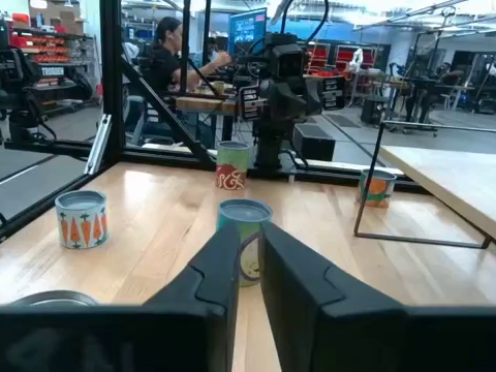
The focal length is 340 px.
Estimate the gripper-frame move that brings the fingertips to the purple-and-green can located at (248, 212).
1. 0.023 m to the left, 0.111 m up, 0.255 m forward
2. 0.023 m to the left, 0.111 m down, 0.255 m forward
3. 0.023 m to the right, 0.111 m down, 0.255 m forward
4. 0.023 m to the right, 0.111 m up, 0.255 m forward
3.
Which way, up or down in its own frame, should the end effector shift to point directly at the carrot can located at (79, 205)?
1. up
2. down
2.
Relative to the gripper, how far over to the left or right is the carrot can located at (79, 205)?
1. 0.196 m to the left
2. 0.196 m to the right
1.
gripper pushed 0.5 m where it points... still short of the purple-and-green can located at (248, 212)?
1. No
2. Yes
1.
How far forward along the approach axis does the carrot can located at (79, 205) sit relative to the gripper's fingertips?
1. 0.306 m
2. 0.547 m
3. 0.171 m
1.
